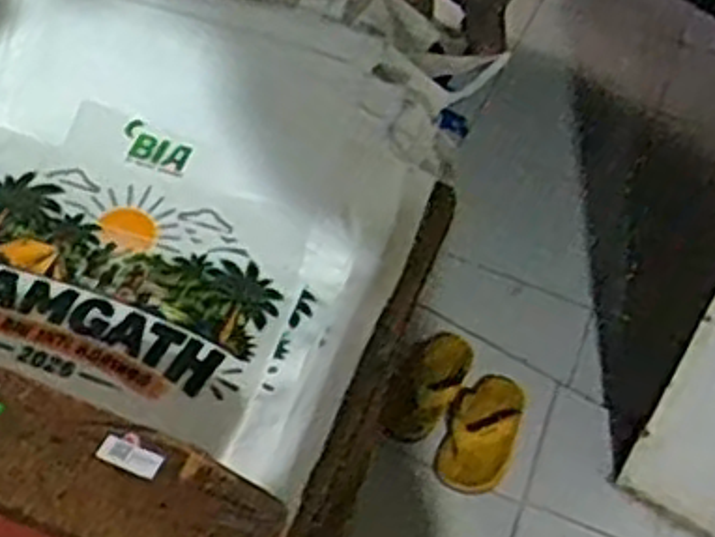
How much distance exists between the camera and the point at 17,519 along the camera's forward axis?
528mm

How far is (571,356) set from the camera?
6.926ft

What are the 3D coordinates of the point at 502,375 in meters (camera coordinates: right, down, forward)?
(0.271, 0.199, 2.055)

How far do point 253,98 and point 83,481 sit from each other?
1.294ft

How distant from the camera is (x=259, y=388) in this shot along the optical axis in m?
0.77

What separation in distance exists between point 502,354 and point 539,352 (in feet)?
0.26

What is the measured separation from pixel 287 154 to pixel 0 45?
0.26 m

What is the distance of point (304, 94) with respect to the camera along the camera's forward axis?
846 millimetres

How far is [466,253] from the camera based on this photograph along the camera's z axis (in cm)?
208.4

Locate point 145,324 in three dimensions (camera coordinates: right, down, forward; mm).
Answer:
(-159, 42, 790)

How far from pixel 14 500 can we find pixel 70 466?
3.3 cm

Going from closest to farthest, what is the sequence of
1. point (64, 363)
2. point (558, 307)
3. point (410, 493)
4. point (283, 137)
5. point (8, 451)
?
point (8, 451), point (64, 363), point (283, 137), point (410, 493), point (558, 307)

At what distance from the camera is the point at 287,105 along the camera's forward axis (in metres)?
0.85

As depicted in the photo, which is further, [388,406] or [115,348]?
[388,406]

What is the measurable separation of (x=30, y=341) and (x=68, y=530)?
265 millimetres

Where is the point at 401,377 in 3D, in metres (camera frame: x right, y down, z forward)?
(0.075, 0.189, 1.891)

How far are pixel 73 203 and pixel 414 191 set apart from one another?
283mm

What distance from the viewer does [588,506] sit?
72.37 inches

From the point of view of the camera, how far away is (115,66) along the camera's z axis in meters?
0.87

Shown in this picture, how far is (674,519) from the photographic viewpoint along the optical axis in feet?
6.03

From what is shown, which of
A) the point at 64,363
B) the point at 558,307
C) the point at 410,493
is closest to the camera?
the point at 64,363

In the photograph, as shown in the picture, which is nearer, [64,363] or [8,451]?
[8,451]

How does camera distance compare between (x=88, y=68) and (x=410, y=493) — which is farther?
(x=410, y=493)
